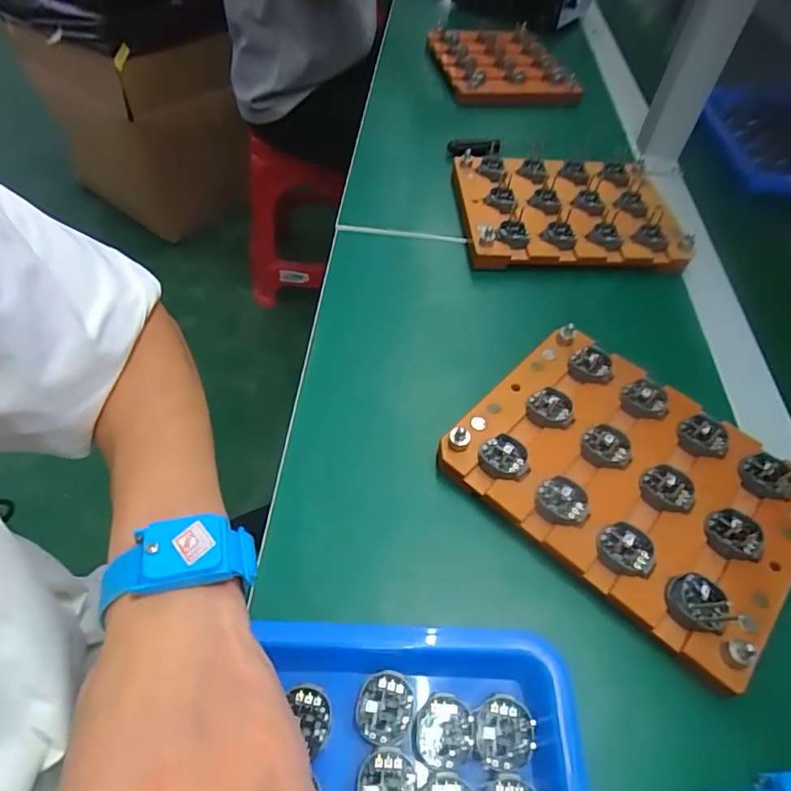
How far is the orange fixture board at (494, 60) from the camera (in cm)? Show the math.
Endpoints: (427, 35), (581, 95)
Real span ≈ 20.9 cm
Apparent span = sqrt((581 - 427)^2 + (95 - 35)^2) = 165 px
Focal length ≈ 540 px
Depth = focal length * real span / apparent span = 540 * 20.9 / 165 = 68.4 cm
